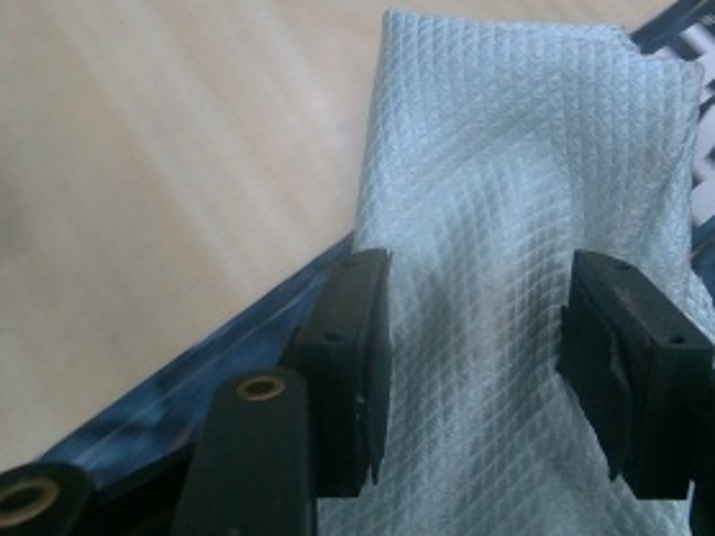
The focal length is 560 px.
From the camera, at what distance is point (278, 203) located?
0.136 meters

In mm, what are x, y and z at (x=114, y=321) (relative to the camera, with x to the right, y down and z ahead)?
(-53, 12, 130)

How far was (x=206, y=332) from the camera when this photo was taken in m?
0.127

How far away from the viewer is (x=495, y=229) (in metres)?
0.098

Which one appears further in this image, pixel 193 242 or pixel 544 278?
pixel 193 242

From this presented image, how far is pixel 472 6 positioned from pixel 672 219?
0.088 m

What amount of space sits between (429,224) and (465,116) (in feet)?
0.076

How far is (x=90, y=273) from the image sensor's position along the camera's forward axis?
13.5cm

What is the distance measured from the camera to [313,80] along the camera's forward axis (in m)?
0.145

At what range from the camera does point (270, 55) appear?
0.488 ft

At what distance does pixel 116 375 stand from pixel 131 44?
87mm

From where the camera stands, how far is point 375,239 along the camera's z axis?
0.102m

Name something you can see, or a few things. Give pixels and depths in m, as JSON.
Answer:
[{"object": "folded cloth", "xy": [526, 183], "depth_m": 0.099}]

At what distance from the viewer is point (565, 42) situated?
0.100m

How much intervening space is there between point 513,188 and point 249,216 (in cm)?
6.4

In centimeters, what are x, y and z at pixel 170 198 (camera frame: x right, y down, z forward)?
(-4.4, -1.7, 13.8)

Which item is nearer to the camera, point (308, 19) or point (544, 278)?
point (544, 278)

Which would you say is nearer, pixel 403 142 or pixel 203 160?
pixel 403 142
